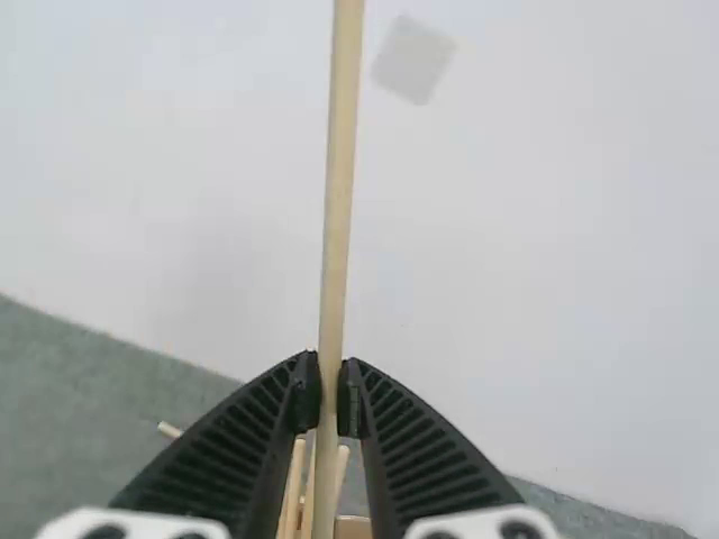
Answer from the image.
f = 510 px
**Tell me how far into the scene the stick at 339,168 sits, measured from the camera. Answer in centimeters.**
Estimated at 11.3 centimeters.

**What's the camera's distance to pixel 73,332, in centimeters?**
I'd say 51.6 centimeters.

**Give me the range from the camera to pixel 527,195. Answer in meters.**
Roughly 0.467 meters from the viewpoint.

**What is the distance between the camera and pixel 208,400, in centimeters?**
It's about 49.5 centimeters away.

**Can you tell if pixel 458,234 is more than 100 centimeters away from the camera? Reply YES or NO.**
NO

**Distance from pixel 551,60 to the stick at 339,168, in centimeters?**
They're about 38.3 centimeters apart.

